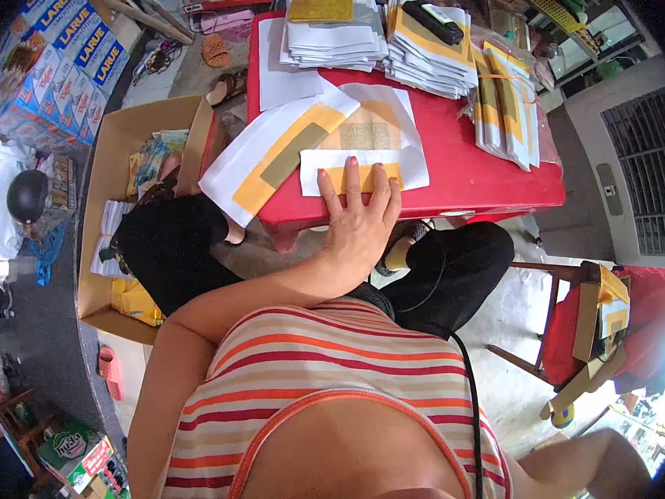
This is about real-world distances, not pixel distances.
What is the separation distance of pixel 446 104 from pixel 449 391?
41.1 centimetres

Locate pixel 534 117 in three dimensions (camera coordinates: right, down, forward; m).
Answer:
(0.428, -0.282, 0.358)

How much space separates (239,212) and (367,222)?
0.160 metres

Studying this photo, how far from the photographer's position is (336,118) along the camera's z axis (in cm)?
32.1

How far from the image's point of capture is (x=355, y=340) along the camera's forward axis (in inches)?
7.85

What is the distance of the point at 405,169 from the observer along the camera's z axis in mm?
337

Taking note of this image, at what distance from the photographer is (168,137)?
28.85 inches

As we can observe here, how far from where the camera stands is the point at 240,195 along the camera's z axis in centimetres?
30.6

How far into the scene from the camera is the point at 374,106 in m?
0.332

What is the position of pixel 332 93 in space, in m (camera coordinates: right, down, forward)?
(0.000, -0.227, 0.322)

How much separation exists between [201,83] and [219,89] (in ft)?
0.432

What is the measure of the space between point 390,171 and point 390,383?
26.8 centimetres

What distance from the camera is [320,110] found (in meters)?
0.318

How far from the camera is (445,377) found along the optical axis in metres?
0.186

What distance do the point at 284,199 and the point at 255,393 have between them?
0.785ft

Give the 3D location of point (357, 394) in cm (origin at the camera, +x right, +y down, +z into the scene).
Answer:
(1.8, 10.2, 16.0)

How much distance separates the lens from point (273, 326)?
192mm
